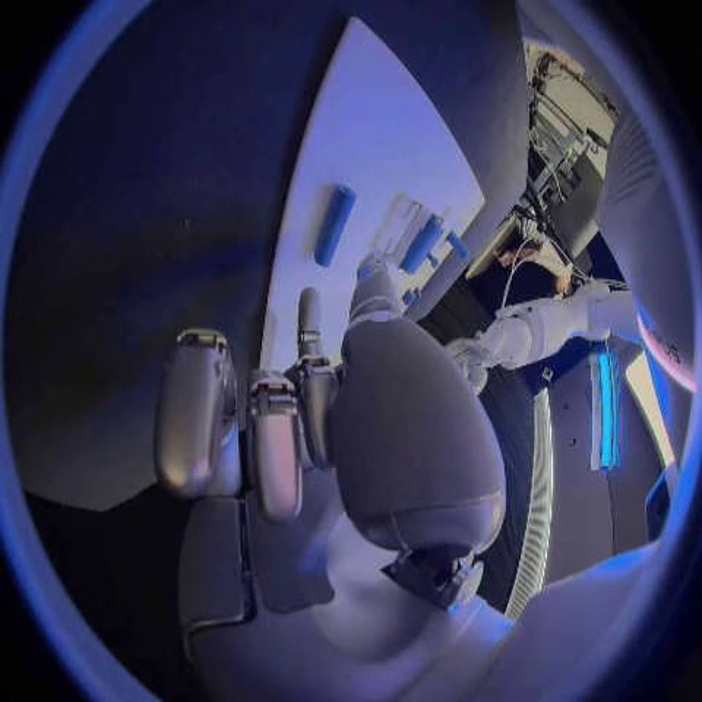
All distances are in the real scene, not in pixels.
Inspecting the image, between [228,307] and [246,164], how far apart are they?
0.085m

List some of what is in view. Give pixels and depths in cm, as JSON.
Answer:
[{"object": "slim blue bar", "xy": [334, 223], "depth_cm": 12.1}, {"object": "blue block", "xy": [426, 242], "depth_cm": 19.4}, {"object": "white task board", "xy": [367, 132], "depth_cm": 9.6}]

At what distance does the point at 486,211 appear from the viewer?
0.336 metres

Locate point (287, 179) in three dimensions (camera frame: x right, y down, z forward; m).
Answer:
(-0.034, -0.080, 0.095)

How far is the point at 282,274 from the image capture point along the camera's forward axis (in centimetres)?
14.6

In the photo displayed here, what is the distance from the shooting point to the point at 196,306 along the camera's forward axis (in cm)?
11.1

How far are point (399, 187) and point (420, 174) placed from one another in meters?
0.026

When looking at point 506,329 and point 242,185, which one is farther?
point 506,329

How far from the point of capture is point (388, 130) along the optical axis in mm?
102

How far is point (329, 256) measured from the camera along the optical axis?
0.457 feet

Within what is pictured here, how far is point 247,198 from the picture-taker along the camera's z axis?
0.291 feet

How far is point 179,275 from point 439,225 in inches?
9.41

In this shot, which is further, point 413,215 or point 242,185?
point 413,215

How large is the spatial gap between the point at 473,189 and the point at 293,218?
28.4 cm

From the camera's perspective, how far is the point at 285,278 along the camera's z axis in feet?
0.494

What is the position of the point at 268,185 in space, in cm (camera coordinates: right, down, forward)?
(-4.4, -7.5, 9.1)

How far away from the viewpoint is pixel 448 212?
0.763 ft

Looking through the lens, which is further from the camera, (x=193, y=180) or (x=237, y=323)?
(x=237, y=323)
